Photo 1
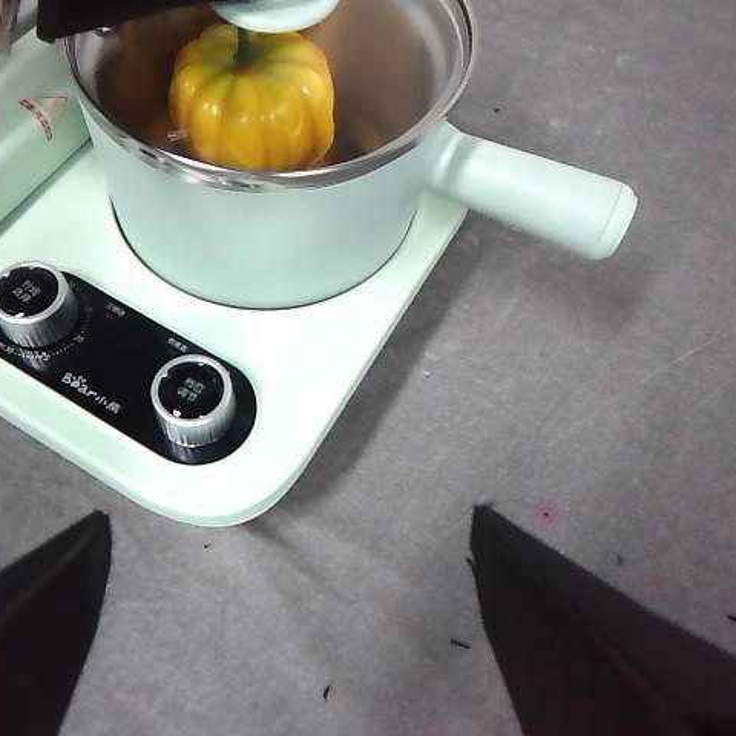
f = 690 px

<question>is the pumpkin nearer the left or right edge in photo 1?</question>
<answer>left</answer>
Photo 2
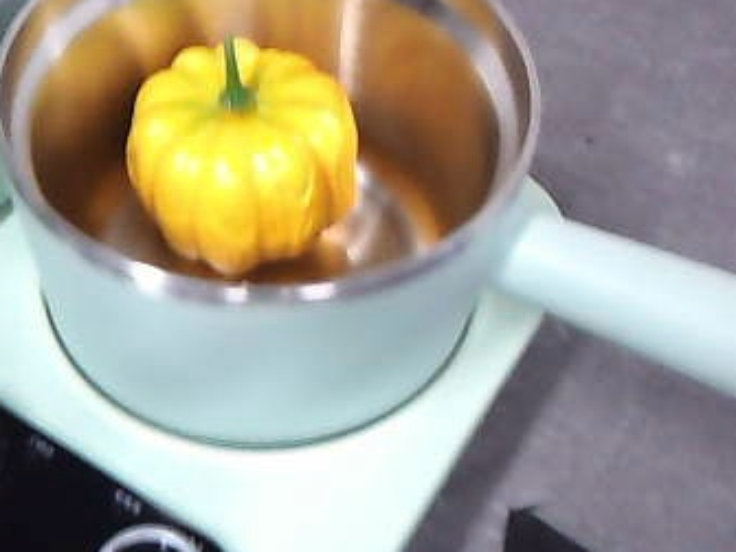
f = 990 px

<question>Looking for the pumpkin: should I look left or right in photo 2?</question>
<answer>left</answer>
